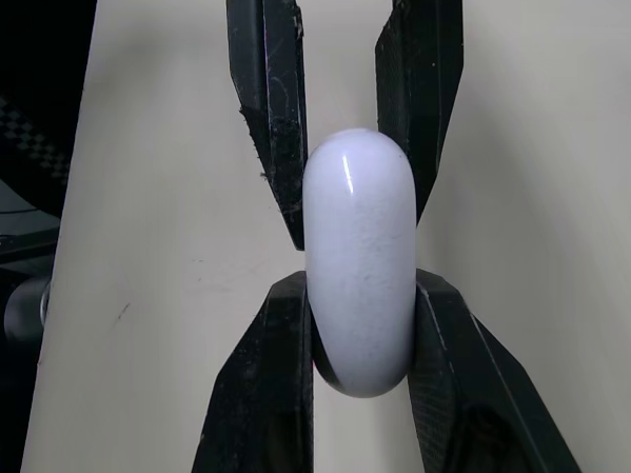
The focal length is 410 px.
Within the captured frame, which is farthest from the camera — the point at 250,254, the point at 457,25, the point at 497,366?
the point at 250,254

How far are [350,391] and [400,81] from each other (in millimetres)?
63

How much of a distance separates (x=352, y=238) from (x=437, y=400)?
0.029 meters

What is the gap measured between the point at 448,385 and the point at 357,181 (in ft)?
0.112

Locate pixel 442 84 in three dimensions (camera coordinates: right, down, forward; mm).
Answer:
(26, -32, 85)

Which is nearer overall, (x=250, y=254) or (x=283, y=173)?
(x=283, y=173)

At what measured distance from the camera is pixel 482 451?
6.0 cm

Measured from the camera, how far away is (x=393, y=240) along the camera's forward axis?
0.069m

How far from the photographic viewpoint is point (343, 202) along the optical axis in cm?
6.7

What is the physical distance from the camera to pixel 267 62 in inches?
3.18

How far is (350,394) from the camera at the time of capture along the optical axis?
7.5 centimetres

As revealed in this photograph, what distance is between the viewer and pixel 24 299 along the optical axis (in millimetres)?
379

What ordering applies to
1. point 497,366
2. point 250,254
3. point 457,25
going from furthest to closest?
point 250,254, point 457,25, point 497,366

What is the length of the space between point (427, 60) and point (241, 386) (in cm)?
7.2

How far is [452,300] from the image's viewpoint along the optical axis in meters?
0.072

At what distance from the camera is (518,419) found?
0.188 ft

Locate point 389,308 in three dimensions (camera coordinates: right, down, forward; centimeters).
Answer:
(1.2, 1.2, 6.9)

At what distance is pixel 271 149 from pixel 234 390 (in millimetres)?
45

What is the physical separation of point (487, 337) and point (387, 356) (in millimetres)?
17

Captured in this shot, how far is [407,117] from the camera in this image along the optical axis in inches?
3.39

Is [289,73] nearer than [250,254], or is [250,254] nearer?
[289,73]

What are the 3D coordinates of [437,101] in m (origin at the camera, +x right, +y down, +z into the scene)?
(0.025, -0.028, 0.086)
